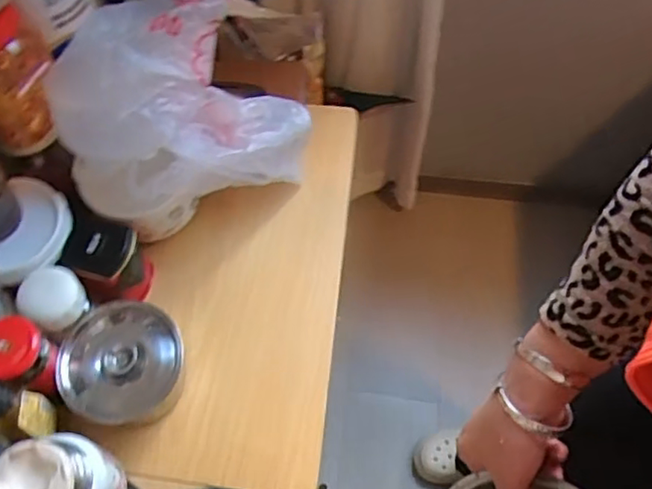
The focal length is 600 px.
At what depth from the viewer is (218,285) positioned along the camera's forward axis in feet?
2.365

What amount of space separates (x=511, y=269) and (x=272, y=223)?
2.331 feet

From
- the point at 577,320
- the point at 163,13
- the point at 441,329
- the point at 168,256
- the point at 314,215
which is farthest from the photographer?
the point at 441,329

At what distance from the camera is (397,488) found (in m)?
1.102

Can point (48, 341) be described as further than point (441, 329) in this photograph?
No

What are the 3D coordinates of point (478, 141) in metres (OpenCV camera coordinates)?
(0.285, -0.194, 1.162)

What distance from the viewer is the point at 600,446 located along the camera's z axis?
2.325ft

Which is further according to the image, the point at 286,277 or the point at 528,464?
the point at 286,277

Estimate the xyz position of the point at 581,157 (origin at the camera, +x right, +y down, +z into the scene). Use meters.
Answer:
(0.487, -0.166, 1.199)

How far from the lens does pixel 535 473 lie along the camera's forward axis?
0.454 metres

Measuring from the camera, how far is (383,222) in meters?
1.288

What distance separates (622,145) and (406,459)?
27.91 inches

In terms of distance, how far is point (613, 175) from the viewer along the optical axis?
122.9 centimetres

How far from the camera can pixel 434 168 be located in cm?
124.0

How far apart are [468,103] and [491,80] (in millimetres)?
56

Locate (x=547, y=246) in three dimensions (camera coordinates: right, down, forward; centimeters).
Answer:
(46.1, 0.4, 129.6)

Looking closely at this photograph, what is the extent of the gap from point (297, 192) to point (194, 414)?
0.297 m

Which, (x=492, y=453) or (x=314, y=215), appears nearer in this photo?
(x=492, y=453)

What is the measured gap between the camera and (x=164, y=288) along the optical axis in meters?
0.690

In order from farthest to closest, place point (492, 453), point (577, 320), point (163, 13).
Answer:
point (163, 13)
point (492, 453)
point (577, 320)

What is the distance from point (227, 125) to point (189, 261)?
0.555 ft

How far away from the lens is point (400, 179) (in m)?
1.259

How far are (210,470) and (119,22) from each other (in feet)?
1.479
